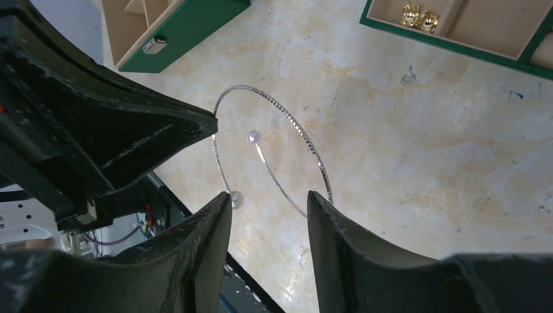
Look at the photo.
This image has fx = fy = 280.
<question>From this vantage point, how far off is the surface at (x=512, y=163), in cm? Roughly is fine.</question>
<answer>The surface at (x=512, y=163) sits about 15 cm away.</answer>
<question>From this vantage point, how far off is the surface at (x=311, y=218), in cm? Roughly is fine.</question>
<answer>The surface at (x=311, y=218) sits about 13 cm away.</answer>
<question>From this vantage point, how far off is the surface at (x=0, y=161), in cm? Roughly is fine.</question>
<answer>The surface at (x=0, y=161) sits about 12 cm away.</answer>
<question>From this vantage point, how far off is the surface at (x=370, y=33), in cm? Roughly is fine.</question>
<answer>The surface at (x=370, y=33) sits about 19 cm away.</answer>
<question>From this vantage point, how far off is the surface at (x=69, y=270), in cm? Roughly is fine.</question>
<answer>The surface at (x=69, y=270) sits about 4 cm away.</answer>
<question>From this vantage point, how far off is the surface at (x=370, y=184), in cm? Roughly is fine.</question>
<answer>The surface at (x=370, y=184) sits about 21 cm away.</answer>
